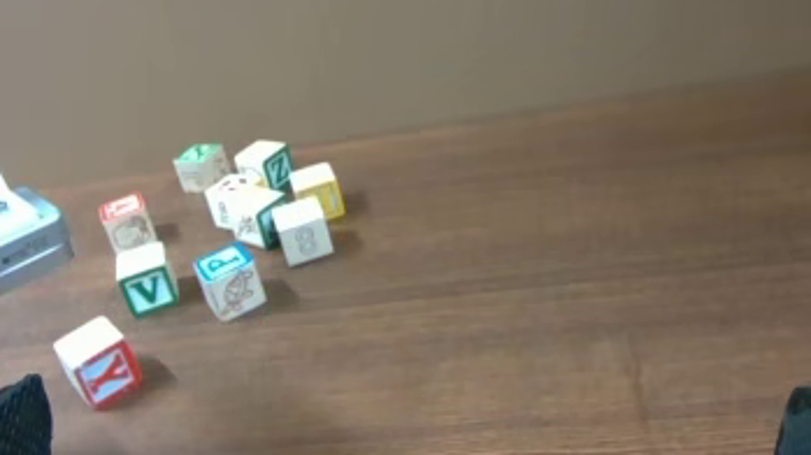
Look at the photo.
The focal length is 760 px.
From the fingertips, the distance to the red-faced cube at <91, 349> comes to 34 cm.
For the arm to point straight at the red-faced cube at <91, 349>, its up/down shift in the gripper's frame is 18 cm down.
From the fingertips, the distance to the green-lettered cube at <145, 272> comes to 39 cm.
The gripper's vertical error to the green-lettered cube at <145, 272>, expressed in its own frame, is 18 cm down.
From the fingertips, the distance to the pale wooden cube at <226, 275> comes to 35 cm.
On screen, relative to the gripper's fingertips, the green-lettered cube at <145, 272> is higher.
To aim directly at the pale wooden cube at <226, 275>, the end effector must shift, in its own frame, down.
